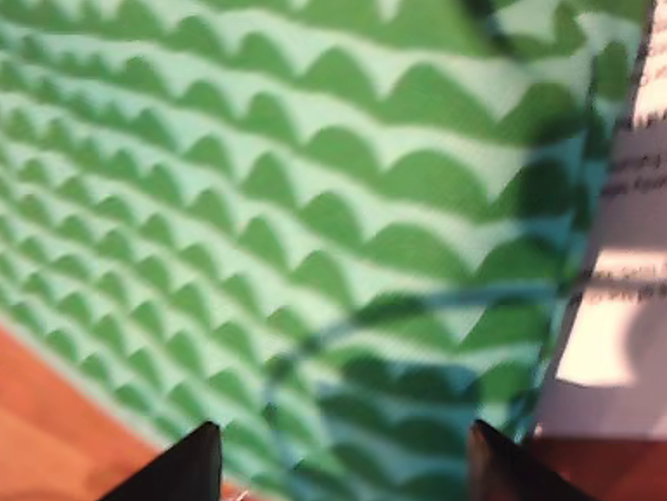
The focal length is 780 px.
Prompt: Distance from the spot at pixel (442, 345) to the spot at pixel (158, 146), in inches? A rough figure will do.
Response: Approximately 4 in.

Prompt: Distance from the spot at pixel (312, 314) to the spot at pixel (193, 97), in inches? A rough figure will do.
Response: Approximately 2 in.

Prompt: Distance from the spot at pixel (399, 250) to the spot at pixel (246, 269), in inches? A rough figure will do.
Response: Approximately 2 in.

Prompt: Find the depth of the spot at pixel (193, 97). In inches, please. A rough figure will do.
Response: Approximately 7 in.

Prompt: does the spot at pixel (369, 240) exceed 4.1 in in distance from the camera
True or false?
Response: True.

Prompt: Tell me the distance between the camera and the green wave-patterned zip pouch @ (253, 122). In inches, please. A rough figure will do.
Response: Approximately 6 in.

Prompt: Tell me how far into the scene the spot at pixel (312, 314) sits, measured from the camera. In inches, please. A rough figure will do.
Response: Approximately 6 in.

